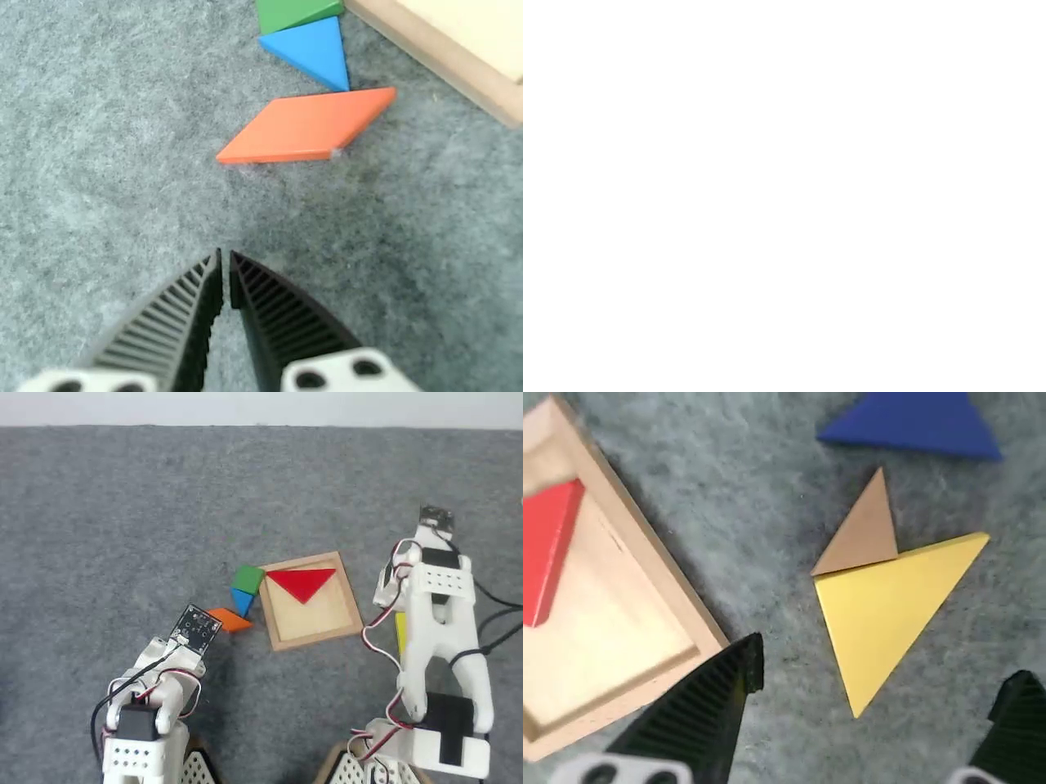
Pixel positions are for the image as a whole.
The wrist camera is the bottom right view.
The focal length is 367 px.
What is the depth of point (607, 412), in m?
0.144
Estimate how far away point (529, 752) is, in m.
0.182
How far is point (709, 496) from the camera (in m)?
0.151
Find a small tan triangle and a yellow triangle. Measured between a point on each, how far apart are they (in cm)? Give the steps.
Small tan triangle: pixel (862, 531), depth ≈ 14.3 cm
Yellow triangle: pixel (891, 605), depth ≈ 15.2 cm
Difference in the image plane ≈ 3.2 cm
Depth difference = 15.2 - 14.3 = 0.9 cm
Distance = √(difference in the image plane² + depth difference²) = √(3.2² + 0.9²) = 3.3 cm
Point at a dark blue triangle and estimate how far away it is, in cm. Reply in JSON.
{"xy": [915, 420], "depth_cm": 13.1}
